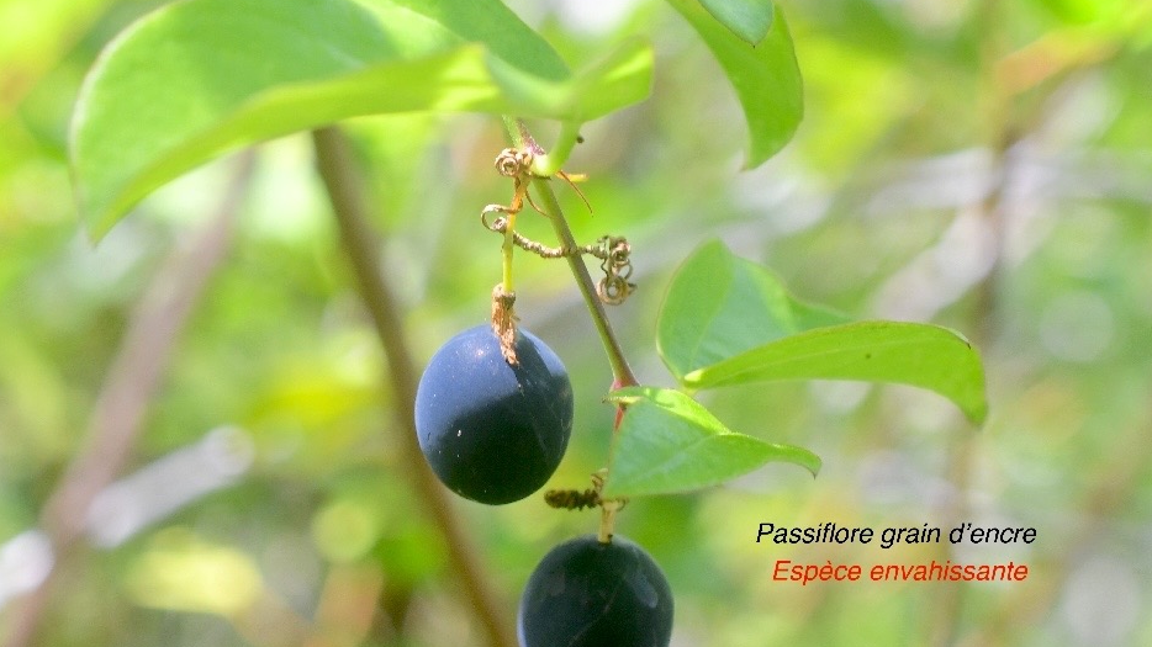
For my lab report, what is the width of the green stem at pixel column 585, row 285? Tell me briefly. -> Probably around 0.1 cm.
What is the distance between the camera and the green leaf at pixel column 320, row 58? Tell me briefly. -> About 10.6 cm.
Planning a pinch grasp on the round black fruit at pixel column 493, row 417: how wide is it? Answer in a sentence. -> That'd be about 1.1 cm.
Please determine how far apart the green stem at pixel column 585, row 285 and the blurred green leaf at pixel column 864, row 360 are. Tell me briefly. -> About 2.0 cm apart.
